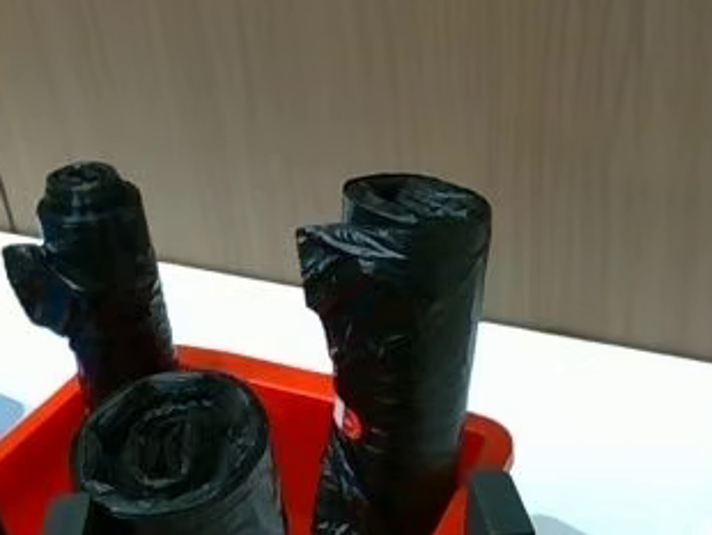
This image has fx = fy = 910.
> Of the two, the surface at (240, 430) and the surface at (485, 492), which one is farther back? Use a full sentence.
Between the surface at (240, 430) and the surface at (485, 492), the one lying at greater depth is the surface at (240, 430).
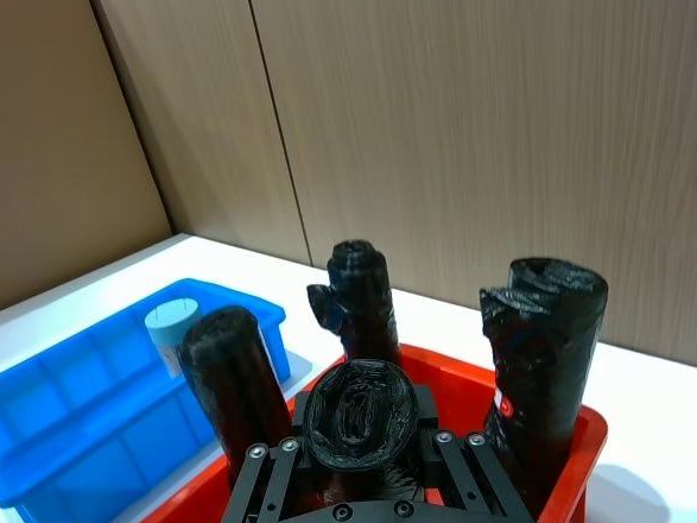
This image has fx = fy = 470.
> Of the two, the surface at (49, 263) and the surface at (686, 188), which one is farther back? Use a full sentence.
Between the surface at (49, 263) and the surface at (686, 188), the one lying at greater depth is the surface at (49, 263).
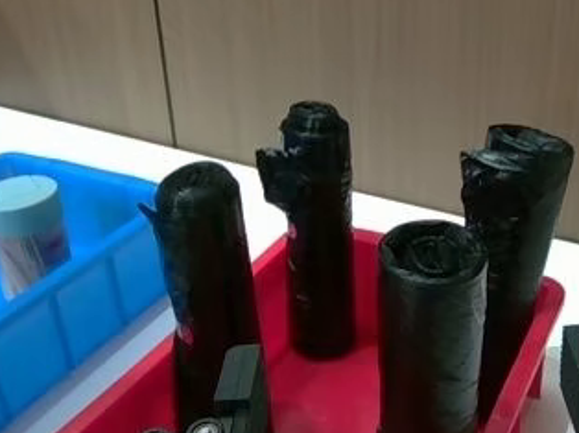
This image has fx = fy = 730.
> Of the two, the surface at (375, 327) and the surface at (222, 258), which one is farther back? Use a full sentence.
Between the surface at (375, 327) and the surface at (222, 258), the one lying at greater depth is the surface at (375, 327).
